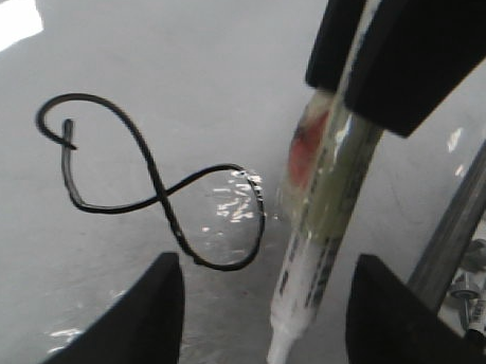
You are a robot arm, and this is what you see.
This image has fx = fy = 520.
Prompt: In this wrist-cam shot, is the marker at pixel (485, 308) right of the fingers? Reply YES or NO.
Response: YES

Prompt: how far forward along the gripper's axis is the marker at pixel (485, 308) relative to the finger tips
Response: I'd say 0.270 meters.

